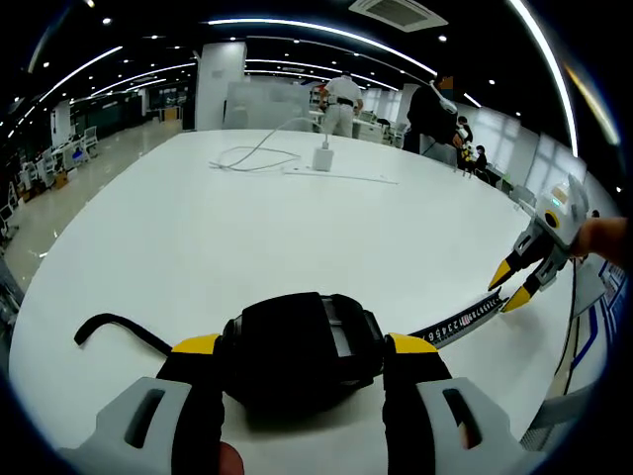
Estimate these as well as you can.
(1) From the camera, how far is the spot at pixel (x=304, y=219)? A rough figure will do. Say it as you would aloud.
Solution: Twenty-nine centimetres
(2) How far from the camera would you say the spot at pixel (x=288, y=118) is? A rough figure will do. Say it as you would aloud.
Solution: Ninety-five centimetres
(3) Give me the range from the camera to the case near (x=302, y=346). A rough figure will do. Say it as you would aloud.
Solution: Seven centimetres
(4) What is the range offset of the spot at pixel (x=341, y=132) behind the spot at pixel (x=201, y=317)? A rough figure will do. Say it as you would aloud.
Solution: Two hundred fifty-two centimetres
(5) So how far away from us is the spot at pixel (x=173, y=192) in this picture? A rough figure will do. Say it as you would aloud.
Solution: Thirty centimetres
